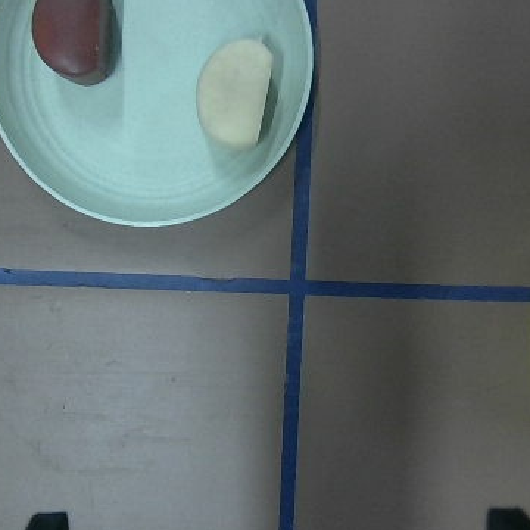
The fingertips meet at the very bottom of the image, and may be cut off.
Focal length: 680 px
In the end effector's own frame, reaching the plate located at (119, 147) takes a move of 0.077m left, 0.113m up and 0.287m forward.
